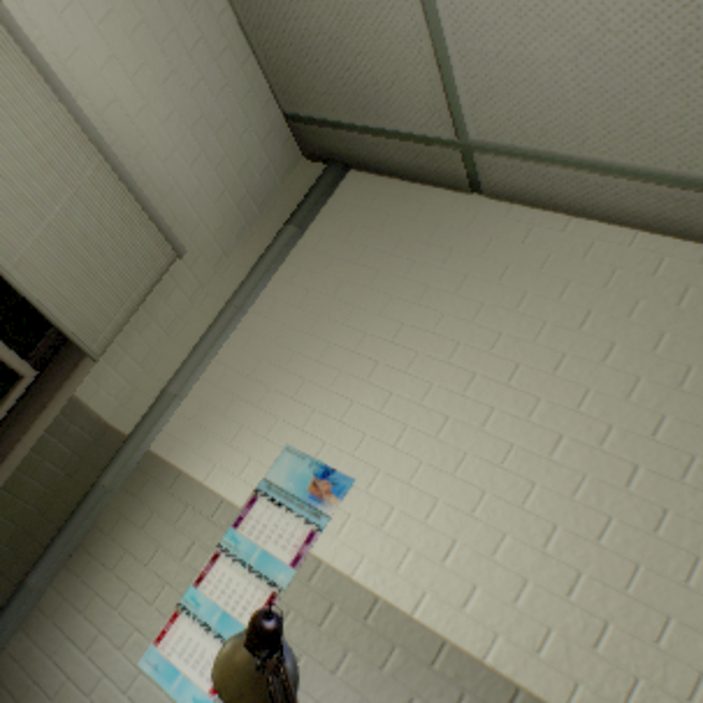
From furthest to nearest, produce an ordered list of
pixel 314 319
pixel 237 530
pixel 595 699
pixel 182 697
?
1. pixel 314 319
2. pixel 237 530
3. pixel 182 697
4. pixel 595 699

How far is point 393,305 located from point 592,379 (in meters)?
0.84

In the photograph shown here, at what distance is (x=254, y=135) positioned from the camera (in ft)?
11.6

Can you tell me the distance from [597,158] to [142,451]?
2128 millimetres

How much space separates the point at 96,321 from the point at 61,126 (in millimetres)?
822

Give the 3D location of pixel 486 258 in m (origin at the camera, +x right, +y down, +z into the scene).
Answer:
(0.52, -0.38, 3.19)

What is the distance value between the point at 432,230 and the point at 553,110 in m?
0.77

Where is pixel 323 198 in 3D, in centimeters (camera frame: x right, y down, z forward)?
(-16, -74, 362)

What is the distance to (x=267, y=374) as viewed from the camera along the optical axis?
3.20 m

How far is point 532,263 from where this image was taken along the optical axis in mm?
3113

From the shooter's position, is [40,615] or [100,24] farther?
[40,615]

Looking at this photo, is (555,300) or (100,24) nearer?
(100,24)

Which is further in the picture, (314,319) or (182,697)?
(314,319)

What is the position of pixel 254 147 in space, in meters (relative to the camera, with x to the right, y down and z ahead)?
(-0.49, -0.99, 3.56)

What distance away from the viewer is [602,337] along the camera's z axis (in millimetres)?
2854

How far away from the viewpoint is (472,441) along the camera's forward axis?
2.78 meters

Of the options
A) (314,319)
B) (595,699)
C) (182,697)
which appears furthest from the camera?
(314,319)

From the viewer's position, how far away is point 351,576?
263cm

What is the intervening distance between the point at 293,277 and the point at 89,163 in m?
1.09

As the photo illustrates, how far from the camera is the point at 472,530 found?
260 cm

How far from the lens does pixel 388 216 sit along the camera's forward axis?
3.48m

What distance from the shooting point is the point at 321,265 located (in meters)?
3.45

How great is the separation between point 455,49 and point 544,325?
3.46 ft
